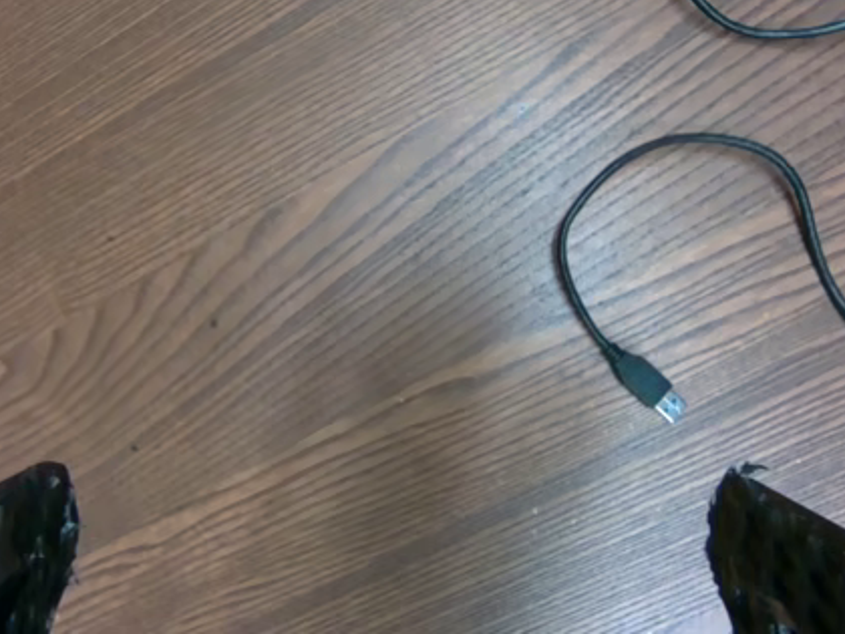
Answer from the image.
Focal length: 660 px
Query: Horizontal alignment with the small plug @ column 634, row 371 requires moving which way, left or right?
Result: right
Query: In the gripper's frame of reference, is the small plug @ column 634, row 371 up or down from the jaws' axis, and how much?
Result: down 11.5 centimeters
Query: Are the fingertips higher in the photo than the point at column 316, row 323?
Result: no
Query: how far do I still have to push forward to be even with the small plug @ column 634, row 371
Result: approx. 20.0 centimeters
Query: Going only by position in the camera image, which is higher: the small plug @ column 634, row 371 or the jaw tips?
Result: the small plug @ column 634, row 371
